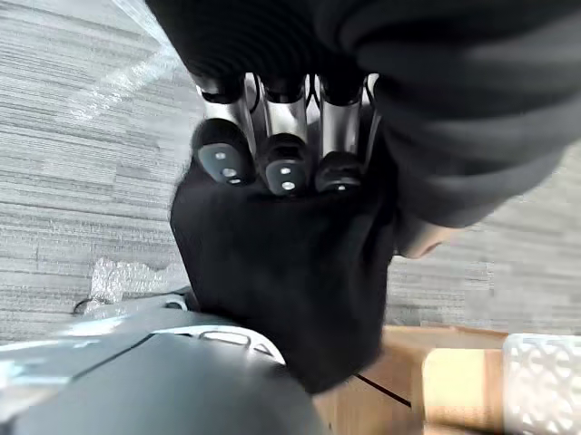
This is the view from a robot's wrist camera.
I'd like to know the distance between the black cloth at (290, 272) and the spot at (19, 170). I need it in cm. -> 62.8 centimetres
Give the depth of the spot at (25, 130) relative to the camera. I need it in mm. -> 497 millimetres
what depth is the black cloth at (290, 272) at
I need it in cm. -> 12.0 centimetres
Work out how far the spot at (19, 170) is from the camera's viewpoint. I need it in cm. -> 48.8 centimetres
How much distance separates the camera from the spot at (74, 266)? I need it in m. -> 0.499 metres
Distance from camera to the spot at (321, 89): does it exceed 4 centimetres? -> yes
